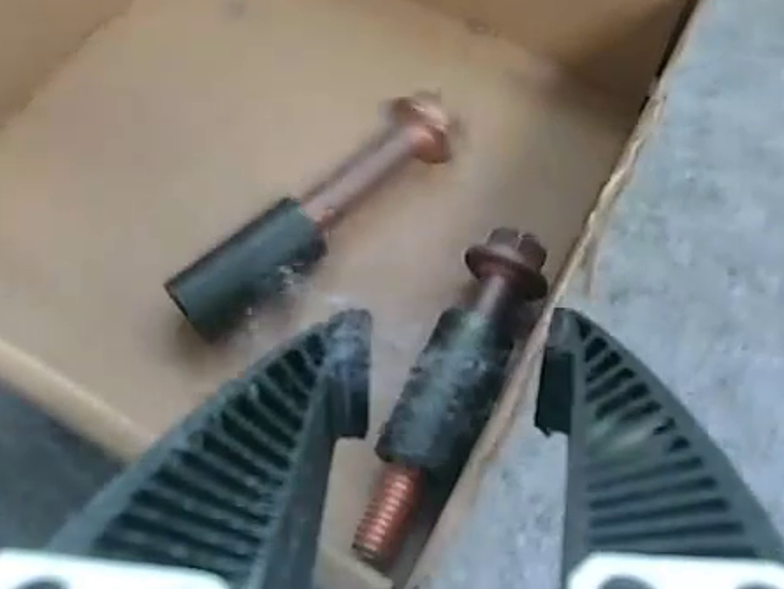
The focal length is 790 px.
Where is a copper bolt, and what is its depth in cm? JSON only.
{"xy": [419, 129], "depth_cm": 21.0}
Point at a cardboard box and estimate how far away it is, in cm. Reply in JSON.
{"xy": [164, 39], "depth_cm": 23.3}
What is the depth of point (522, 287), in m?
0.181
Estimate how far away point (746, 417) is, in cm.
18.0
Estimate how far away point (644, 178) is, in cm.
21.3
